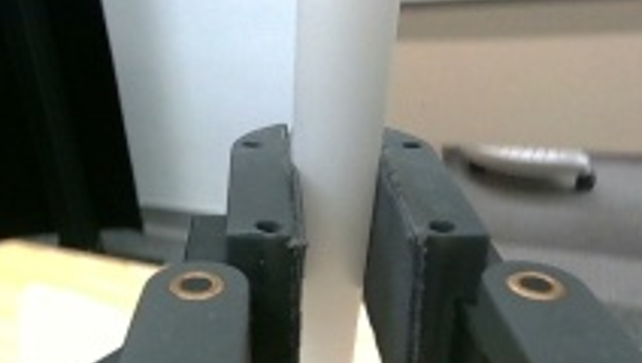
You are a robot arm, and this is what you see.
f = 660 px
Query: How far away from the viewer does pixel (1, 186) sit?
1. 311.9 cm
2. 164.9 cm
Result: 2
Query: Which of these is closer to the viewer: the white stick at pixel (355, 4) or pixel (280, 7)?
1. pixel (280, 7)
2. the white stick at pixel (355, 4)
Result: 2
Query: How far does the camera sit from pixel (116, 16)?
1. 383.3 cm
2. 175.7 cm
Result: 2
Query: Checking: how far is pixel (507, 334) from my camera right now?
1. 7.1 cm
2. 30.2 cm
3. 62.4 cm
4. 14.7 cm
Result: 1
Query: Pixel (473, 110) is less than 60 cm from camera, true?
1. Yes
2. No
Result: 2
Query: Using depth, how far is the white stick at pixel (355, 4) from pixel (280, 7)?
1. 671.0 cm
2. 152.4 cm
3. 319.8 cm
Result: 2
